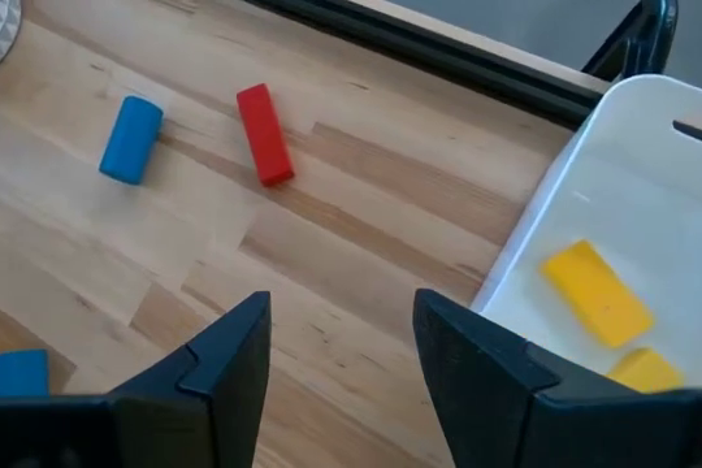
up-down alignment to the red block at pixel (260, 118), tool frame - up 0.026 m
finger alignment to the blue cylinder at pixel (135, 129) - left 0.142 m, up 0.019 m
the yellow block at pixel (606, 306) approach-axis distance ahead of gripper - 0.129 m
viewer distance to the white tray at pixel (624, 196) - 0.278 m
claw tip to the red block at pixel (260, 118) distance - 0.239 m
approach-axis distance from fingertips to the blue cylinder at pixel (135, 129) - 0.236 m
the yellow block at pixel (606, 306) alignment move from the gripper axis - right 0.174 m, down 0.075 m
